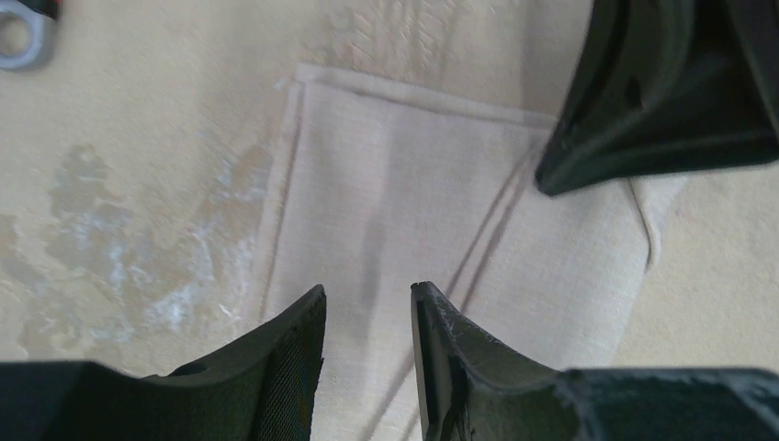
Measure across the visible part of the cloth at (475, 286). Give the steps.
True size ~ 18.5 cm
Edge pixels: (260, 238), (627, 321)
Size in the image = sqrt((627 - 260)**2 + (321 - 238)**2) = 376 px
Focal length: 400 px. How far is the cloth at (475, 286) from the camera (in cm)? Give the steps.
Depth = focal length * true size / size in the image = 400 * 18.5 / 376 = 19.7 cm
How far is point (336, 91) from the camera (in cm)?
18.8
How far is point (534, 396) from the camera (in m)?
0.041
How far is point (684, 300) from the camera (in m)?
0.200
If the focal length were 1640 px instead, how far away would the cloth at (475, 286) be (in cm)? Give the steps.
Depth = focal length * true size / size in the image = 1640 * 18.5 / 376 = 80.7 cm
